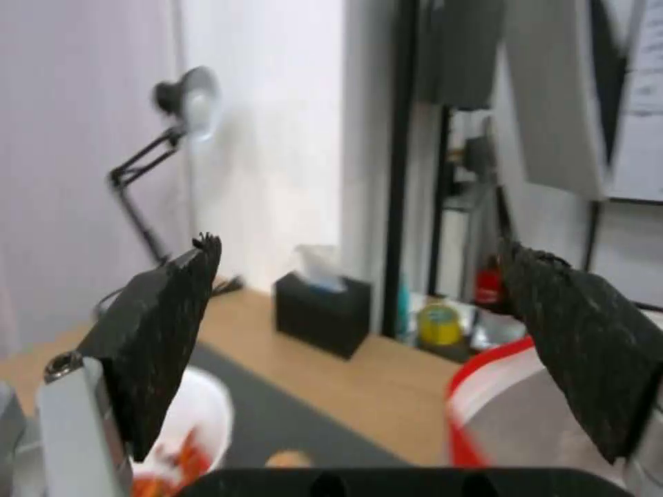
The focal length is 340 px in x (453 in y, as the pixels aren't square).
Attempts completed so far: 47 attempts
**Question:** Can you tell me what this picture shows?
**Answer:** Two dark gripper fingers are held open over a wooden table with a white bowl, a red-rimmed container, a black tissue box and a desk lamp.

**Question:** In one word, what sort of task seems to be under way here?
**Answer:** Manipulation

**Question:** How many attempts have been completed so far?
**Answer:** So far, 47 attempts have been completed.

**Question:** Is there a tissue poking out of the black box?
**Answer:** Yes, a white tissue is sticking out of the top of the black box.

**Question:** distance from point (355, 276) to the bowl located at (186, 427)?
**Answer:** They're about 0.523 meters apart.

